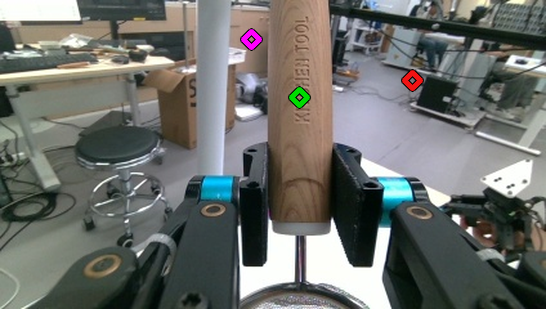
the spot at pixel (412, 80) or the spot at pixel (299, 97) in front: The spot at pixel (299, 97).
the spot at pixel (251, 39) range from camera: 329 cm.
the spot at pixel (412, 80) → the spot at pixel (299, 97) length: 514 cm.
